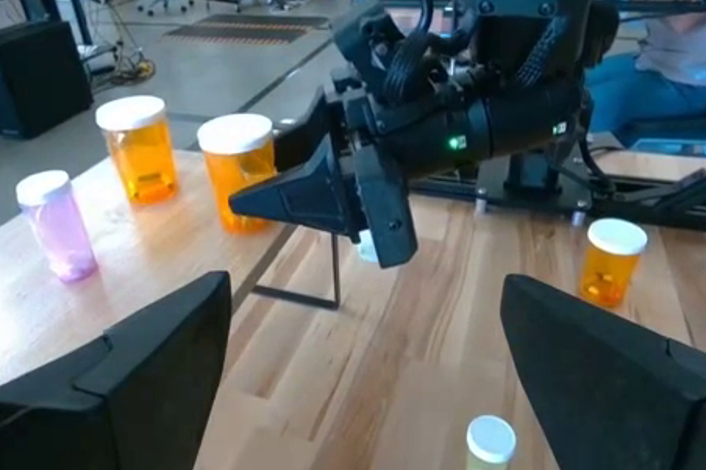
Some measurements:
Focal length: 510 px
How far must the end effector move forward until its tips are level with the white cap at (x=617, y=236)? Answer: 30.5 centimeters
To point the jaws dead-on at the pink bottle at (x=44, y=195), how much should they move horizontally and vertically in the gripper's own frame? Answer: 16.4 centimeters to the left, 2.9 centimeters down
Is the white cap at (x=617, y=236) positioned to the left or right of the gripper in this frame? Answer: right
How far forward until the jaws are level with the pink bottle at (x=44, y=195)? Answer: 15.8 centimeters
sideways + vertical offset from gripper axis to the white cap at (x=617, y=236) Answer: 23.6 centimeters to the right, 11.4 centimeters down
